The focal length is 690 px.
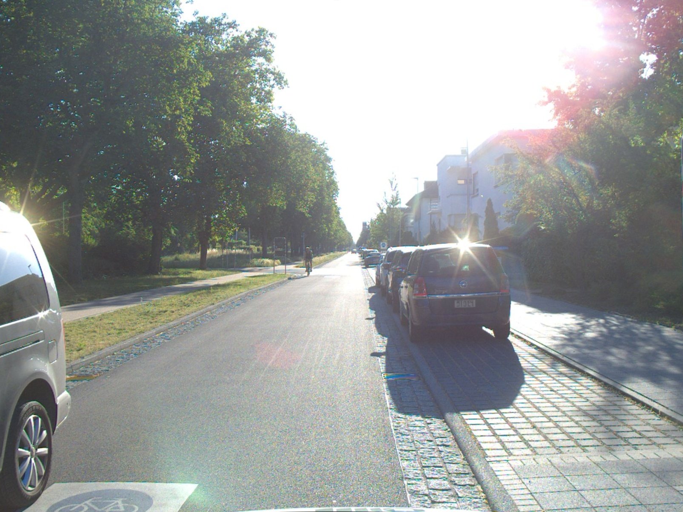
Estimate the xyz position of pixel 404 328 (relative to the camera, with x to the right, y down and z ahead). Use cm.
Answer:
(128, 142, 1420)

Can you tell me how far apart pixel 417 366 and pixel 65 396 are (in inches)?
231

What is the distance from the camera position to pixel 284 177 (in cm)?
4017

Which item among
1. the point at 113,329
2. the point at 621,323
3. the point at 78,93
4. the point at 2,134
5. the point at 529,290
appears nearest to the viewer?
the point at 621,323

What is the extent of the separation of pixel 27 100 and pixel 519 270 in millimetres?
21319

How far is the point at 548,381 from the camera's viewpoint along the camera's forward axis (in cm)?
832

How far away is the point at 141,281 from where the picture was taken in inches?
1119

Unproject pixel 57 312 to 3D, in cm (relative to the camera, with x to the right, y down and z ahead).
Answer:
(-194, 37, 470)

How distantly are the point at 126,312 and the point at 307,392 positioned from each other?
10.3 metres

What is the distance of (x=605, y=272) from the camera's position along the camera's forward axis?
23.7 metres

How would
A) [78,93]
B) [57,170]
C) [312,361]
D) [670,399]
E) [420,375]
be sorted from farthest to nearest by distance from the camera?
1. [57,170]
2. [78,93]
3. [312,361]
4. [420,375]
5. [670,399]

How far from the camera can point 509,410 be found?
694cm

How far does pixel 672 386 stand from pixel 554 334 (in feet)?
14.5

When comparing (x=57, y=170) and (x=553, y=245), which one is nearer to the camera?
(x=553, y=245)

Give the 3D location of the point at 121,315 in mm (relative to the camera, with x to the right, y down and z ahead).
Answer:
(-5205, 1332, 16264)

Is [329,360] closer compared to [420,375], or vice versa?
[420,375]

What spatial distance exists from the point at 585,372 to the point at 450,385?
183cm

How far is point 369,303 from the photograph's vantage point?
20.5 m

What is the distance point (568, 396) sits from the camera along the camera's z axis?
7325mm

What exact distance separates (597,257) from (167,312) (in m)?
14.6

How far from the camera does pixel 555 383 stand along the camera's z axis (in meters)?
8.11

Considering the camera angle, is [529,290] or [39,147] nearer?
[39,147]

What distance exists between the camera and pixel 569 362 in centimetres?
943
